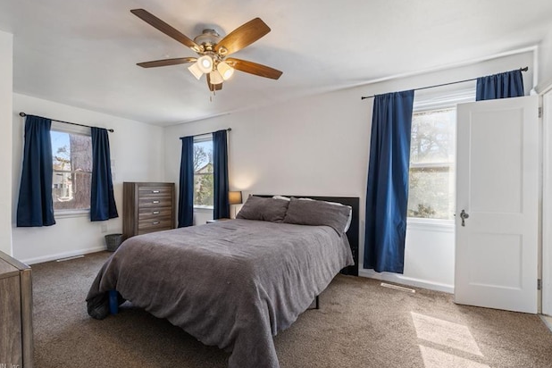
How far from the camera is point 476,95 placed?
8.57 ft

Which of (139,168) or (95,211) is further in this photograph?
(139,168)

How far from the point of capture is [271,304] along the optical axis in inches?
60.0

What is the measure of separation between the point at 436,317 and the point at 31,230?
5295mm

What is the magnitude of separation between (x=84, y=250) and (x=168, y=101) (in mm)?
2942

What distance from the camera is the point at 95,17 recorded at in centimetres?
193

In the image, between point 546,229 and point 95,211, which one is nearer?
point 546,229

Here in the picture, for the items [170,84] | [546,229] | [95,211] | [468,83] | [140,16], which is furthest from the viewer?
[95,211]

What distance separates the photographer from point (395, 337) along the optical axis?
6.45 ft

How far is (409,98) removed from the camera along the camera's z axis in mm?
2942

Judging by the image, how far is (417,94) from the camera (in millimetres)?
2987

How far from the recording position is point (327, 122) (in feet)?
11.7

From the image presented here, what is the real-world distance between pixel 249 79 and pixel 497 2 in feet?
7.79

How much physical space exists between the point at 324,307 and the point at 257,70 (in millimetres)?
2328

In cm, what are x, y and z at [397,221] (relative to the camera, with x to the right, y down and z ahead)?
(145, 45, 300)

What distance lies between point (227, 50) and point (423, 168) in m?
2.56

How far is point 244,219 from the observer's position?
11.5 feet

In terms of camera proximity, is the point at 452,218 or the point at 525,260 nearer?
the point at 525,260

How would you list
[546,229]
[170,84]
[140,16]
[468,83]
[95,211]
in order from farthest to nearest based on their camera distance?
[95,211]
[170,84]
[468,83]
[546,229]
[140,16]

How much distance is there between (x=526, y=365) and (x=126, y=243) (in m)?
3.05

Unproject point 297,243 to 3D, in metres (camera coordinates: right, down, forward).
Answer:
(0.18, 0.50, 2.13)

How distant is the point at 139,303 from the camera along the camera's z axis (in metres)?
1.92

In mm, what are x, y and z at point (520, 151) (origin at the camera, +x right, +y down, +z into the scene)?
(2301, -309, 2362)
